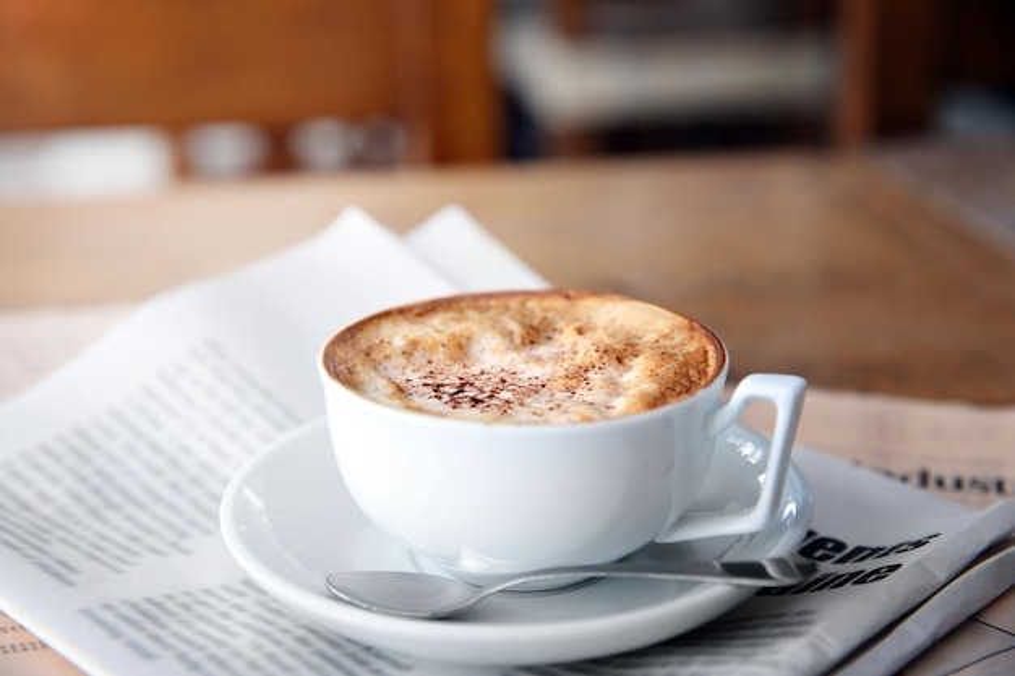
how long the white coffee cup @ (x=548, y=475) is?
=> Approximately 10.8 centimetres
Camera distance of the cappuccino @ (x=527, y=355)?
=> Approximately 53.2 centimetres
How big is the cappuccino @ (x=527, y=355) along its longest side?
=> Approximately 10.7 centimetres
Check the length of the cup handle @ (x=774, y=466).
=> Approximately 4.4 centimetres
